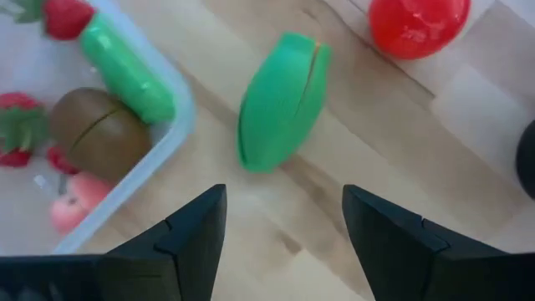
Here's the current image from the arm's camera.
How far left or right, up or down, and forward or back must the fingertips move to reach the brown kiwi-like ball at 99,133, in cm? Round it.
left: 11, up: 1, forward: 6
